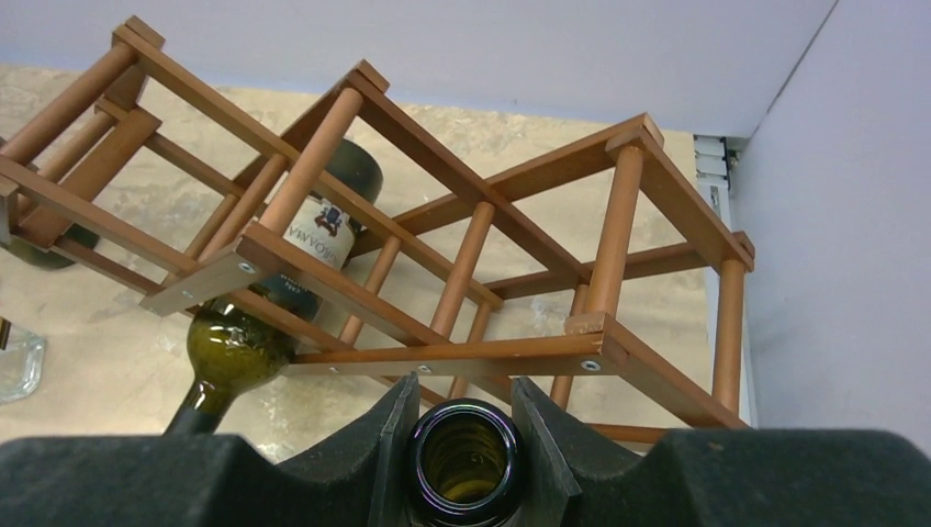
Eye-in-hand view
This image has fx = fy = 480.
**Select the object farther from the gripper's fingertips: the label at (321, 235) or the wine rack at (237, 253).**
label

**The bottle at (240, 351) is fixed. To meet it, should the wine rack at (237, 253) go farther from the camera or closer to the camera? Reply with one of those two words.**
farther

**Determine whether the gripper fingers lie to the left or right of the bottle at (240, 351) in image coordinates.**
right

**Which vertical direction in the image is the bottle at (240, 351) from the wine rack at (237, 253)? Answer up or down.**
down

